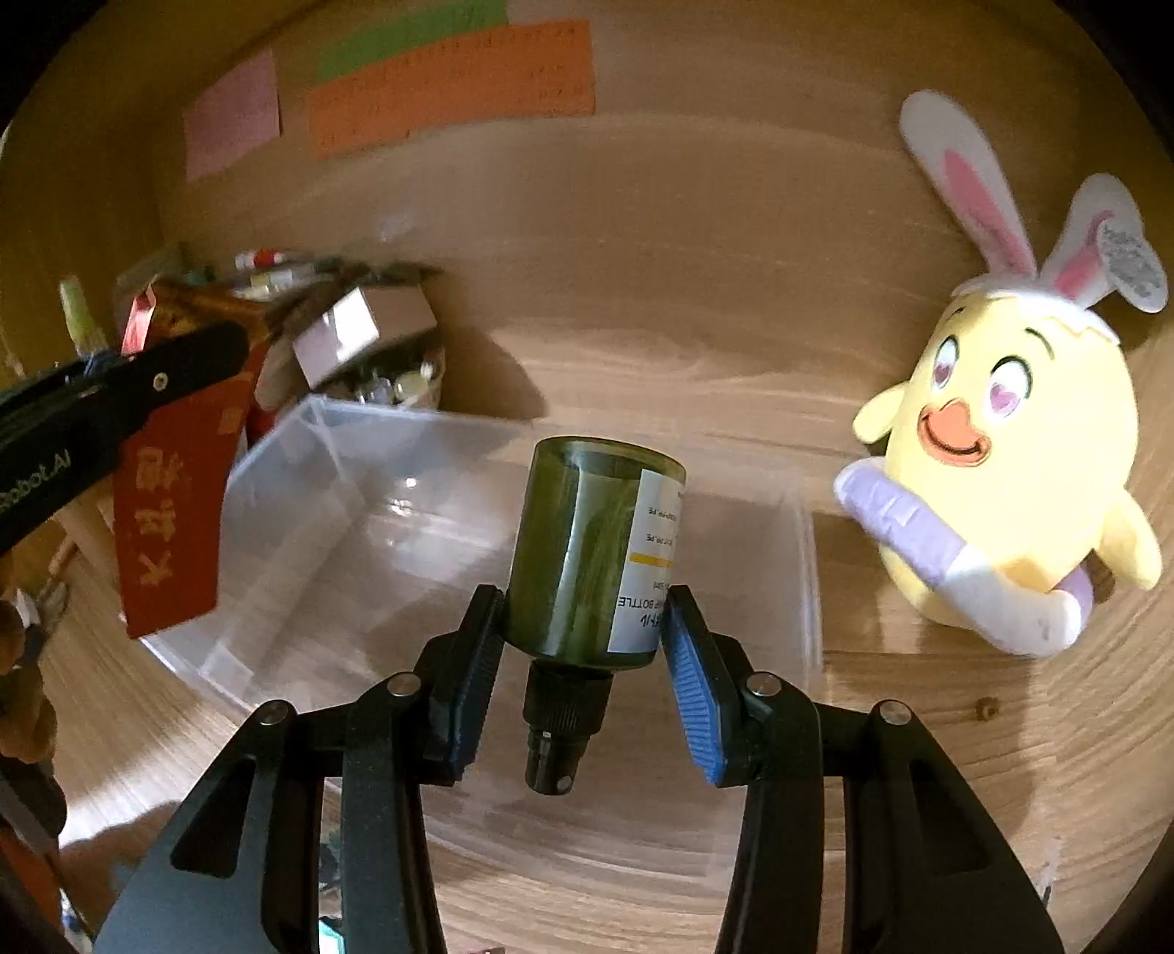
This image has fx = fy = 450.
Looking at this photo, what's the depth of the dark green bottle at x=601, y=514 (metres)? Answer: 0.098 metres
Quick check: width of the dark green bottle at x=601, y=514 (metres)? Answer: 0.036 metres
